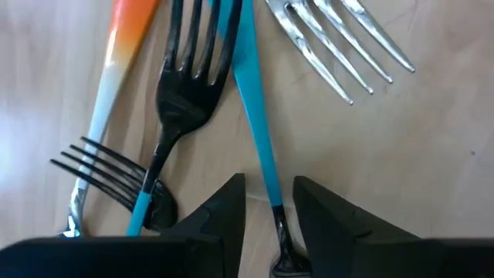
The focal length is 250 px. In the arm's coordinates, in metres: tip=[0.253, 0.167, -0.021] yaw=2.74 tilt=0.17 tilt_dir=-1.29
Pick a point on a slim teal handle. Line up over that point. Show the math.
Slim teal handle: pixel (251, 100)
Spot straight below the gripper: (272, 184)
Error right in the picture ≈ -0.008 m
Error up in the picture ≈ 0.037 m
Picture right, in the arm's axes = (cos(yaw), sin(yaw)) = (cos(2.74), sin(2.74)) = (-0.920, 0.391)
Picture up, in the arm's axes = (-sin(yaw), cos(yaw)) = (-0.391, -0.920)
Move = error right × picture right + error up × picture up = -0.008 × (-0.920, 0.391) + 0.037 × (-0.391, -0.920) = (-0.007, -0.037) m
Goal = tip + move = (0.253, 0.167) + (-0.007, -0.037) = (0.246, 0.130) m
Distance to move = √((-0.007)² + (-0.037)²) = 0.038 m
Lined up already (within 0.02 m)? 0.038 ≥ 0.02, so no
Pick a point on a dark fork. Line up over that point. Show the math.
Dark fork: pixel (185, 85)
Spot straight below the gripper: (272, 184)
Error right in the picture ≈ -0.032 m
Error up in the picture ≈ 0.043 m
Picture right, in the arm's axes = (cos(yaw), sin(yaw)) = (cos(2.74), sin(2.74)) = (-0.920, 0.391)
Picture up, in the arm's axes = (-sin(yaw), cos(yaw)) = (-0.391, -0.920)
Move = error right × picture right + error up × picture up = -0.032 × (-0.920, 0.391) + 0.043 × (-0.391, -0.920) = (0.013, -0.052) m
Goal = tip + move = (0.253, 0.167) + (0.013, -0.052) = (0.266, 0.115) m
Distance to move = √(0.013² + (-0.052)²) = 0.054 m
Lined up already (within 0.02 m)? 0.054 ≥ 0.02, so no
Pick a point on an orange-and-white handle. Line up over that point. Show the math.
Orange-and-white handle: pixel (116, 62)
Spot straight below the gripper: (272, 184)
Error right in the picture ≈ -0.060 m
Error up in the picture ≈ 0.052 m
Picture right, in the arm's axes = (cos(yaw), sin(yaw)) = (cos(2.74), sin(2.74)) = (-0.920, 0.391)
Picture up, in the arm's axes = (-sin(yaw), cos(yaw)) = (-0.391, -0.920)
Move = error right × picture right + error up × picture up = -0.060 × (-0.920, 0.391) + 0.052 × (-0.391, -0.920) = (0.035, -0.071) m
Goal = tip + move = (0.253, 0.167) + (0.035, -0.071) = (0.288, 0.096) m
Distance to move = √(0.035² + (-0.071)²) = 0.079 m
Lined up already (within 0.02 m)? 0.079 ≥ 0.02, so no
